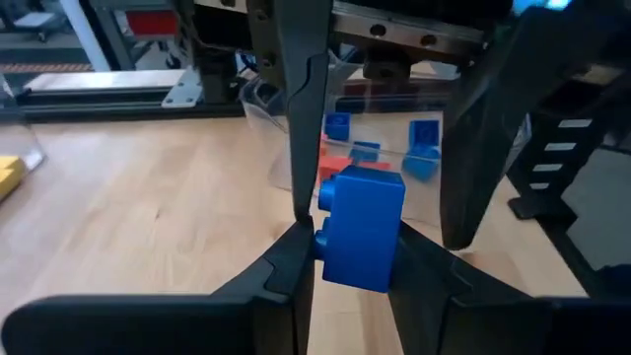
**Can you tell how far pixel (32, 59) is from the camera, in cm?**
267.5cm.

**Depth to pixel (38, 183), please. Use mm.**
377mm.

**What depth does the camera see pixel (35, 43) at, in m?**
3.012m.

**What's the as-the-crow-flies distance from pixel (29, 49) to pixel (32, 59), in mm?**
353mm.

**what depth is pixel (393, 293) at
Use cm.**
9.0cm.

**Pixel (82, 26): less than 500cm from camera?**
Yep.

